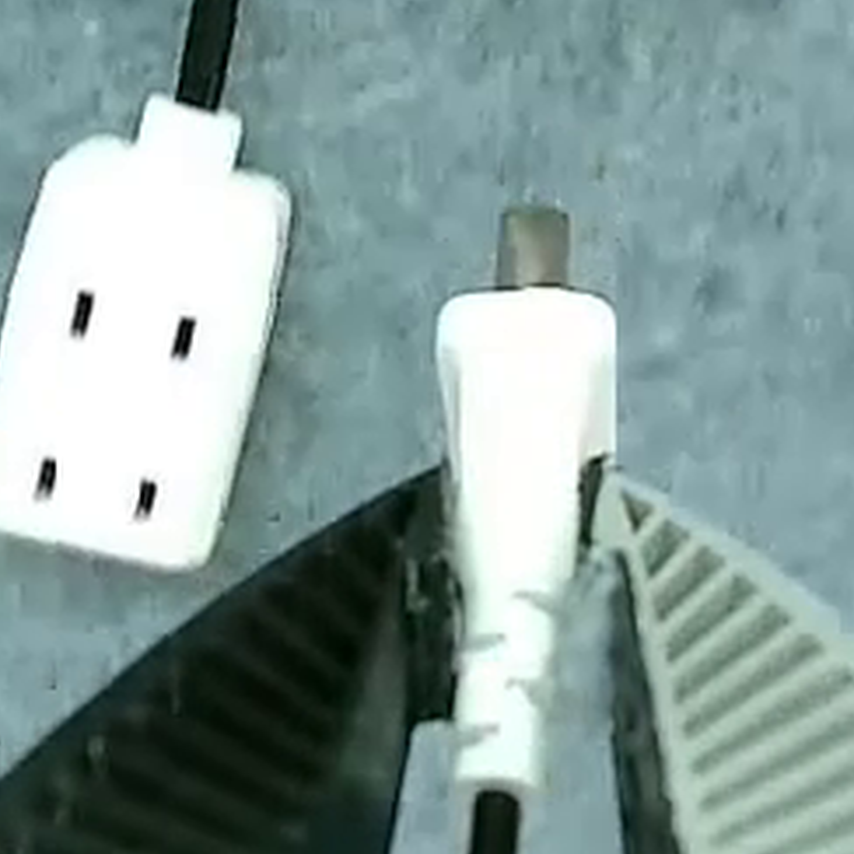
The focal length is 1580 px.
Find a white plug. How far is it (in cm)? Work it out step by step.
Position in the image: (134, 330)
Opposite edges: (87, 550), (185, 109)
Apparent span = √((185 - 87)² + (550 - 109)²) = 452 px
True span ≈ 5.4 cm
Distance = focal length × true span / apparent span = 1580 × 5.4 / 452 = 18.9 cm
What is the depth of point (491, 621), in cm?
12.7
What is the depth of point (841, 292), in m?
0.206
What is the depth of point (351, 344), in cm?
20.6
